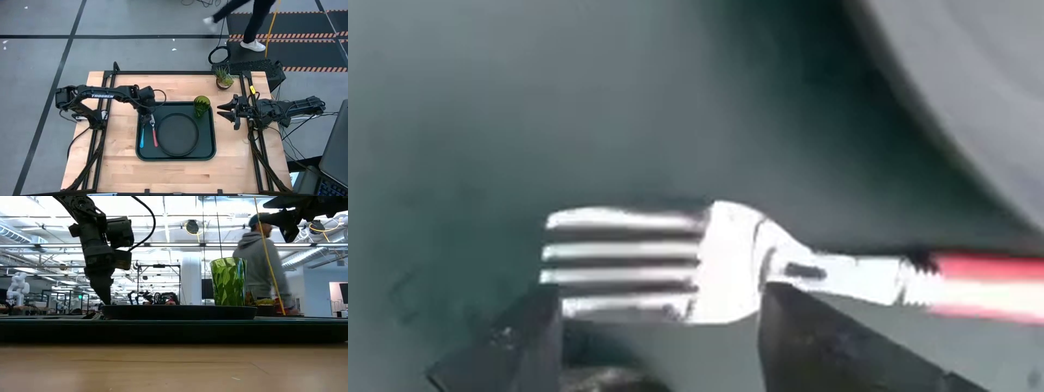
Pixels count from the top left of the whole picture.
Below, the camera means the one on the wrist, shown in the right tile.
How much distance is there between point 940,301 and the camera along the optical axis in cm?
18.5

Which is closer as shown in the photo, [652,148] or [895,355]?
[895,355]

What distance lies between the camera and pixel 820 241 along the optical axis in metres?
0.17

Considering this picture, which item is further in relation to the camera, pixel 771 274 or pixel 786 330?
pixel 771 274

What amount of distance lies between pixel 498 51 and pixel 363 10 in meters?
0.03

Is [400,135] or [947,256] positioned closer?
[400,135]

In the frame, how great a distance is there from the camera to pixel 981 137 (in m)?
0.18

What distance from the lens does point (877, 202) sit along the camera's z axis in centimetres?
17.9

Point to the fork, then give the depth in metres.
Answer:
[851, 275], 0.173 metres

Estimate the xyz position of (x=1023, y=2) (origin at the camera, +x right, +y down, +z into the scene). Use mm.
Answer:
(81, -48, 188)

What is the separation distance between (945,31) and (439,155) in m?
0.12

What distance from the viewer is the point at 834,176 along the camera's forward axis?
174 millimetres

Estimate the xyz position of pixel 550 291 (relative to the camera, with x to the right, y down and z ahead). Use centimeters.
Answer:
(-2.1, 1.4, 10.0)

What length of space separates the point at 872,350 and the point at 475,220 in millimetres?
94

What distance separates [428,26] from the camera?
14.3 cm

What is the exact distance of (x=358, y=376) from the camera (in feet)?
0.46

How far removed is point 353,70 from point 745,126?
8.8cm

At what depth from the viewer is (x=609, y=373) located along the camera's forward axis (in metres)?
0.15
